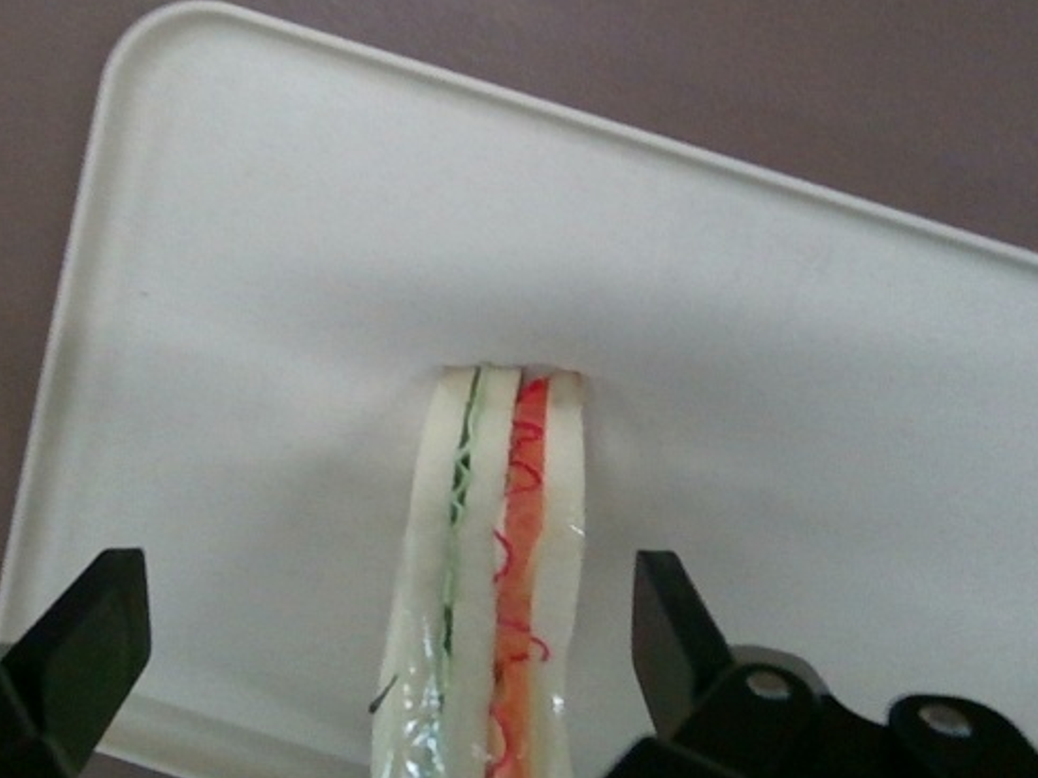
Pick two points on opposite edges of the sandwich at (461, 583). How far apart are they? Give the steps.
Physical size ≈ 4.5 cm
Edge pixels: (396, 580), (576, 589)
Size in pixels = √((576 - 396)² + (589 - 580)²) = 180 px
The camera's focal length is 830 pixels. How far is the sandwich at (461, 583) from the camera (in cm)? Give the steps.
Depth = focal length · physical size / size in pixels = 830 · 4.5 / 180 = 20.8 cm
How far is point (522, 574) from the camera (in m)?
0.203
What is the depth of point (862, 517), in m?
0.268
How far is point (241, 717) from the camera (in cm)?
30.1
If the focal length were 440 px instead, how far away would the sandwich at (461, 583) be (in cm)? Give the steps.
Depth = focal length · physical size / size in pixels = 440 · 4.5 / 180 = 11.0 cm
